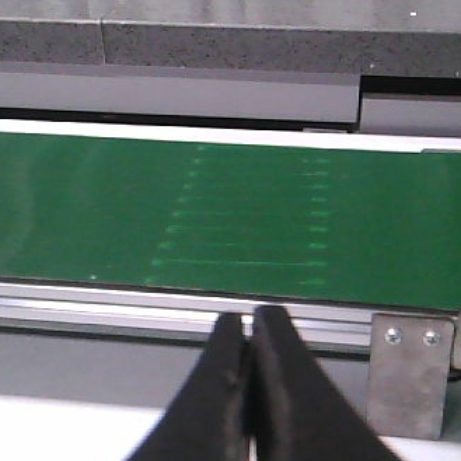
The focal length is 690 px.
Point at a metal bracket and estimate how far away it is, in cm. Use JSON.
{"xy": [409, 343], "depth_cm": 29.6}
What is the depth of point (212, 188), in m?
0.39
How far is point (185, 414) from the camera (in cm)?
8.1
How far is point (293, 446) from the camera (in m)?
0.07
